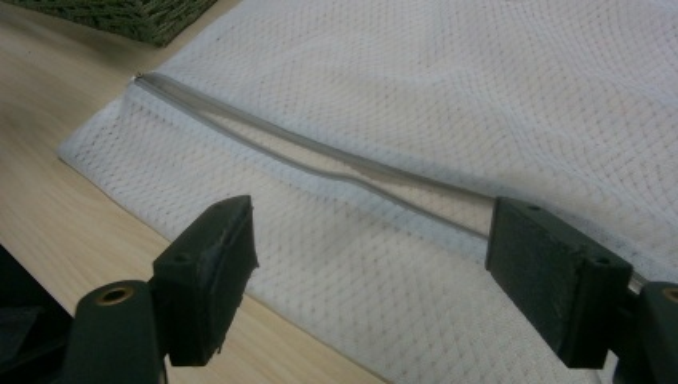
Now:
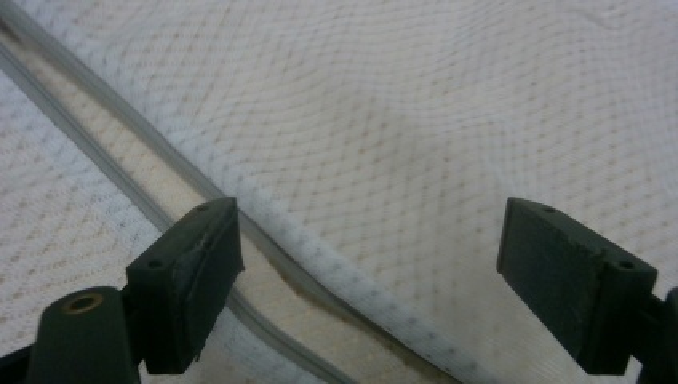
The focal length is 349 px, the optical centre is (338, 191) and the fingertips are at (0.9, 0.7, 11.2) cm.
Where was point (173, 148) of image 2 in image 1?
[285, 130]
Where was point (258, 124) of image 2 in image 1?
[326, 107]
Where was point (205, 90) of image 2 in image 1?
[294, 99]
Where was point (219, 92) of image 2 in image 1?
[302, 98]
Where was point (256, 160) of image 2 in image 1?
[331, 122]
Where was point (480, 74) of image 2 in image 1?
[446, 50]
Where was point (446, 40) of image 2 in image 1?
[421, 39]
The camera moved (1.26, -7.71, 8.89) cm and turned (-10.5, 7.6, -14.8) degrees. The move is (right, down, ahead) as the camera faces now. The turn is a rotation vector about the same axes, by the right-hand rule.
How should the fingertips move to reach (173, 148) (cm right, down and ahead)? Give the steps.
In image 1: (285, 130)
Lens distortion: small
Without the rotation = (285, 130) rotated by (10.5, -7.6, 14.8) degrees = (260, 40)
Shift in y = 40 - 148 = -108 px
Pixels from centre = 40 - 191 = -151 px
Depth = (focal length * move down - pixels from centre * move ahead) / shift = (349 * (-7.71) - (-151) * 8.89) / (-108) = (-2690.79 - (-1342.39)) / (-108) = -1348.4 / (-108) = 12.5 cm
Right of the camera = (x - centre x) * depth / focal length = (173 - 338) * 12.5 / 349 = -5.9 cm
Down from the camera = (y - centre y) * depth / focal length = (148 - 191) * 12.5 / 349 = -1.5 cm
Offset = (right, down, depth) - fingertips = (-5.9, -1.5, 12.5) - (0.9, 0.7, 11.2) = (-6.8, -2.2, 1.3) cm
Between the fingers? no
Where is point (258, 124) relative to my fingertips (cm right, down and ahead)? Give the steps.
In image 1: (326, 107)
Lens distortion: small
Without the rotation = (326, 107) rotated by (10.5, -7.6, 14.8) degrees = (310, 28)
Shift in y = 28 - 124 = -96 px
Pixels from centre = 28 - 191 = -163 px
Depth = (focal length * move down - pixels from centre * move ahead) / shift = (349 * (-7.71) - (-163) * 8.89) / (-96) = (-2690.79 - (-1449.07)) / (-96) = -1241.72 / (-96) = 12.9 cm
Right of the camera = (x - centre x) * depth / focal length = (258 - 338) * 12.9 / 349 = -3.0 cm
Down from the camera = (y - centre y) * depth / focal length = (124 - 191) * 12.9 / 349 = -2.5 cm
Offset = (right, down, depth) - fingertips = (-3.0, -2.5, 12.9) - (0.9, 0.7, 11.2) = (-3.9, -3.2, 1.7) cm
Between the fingers? no
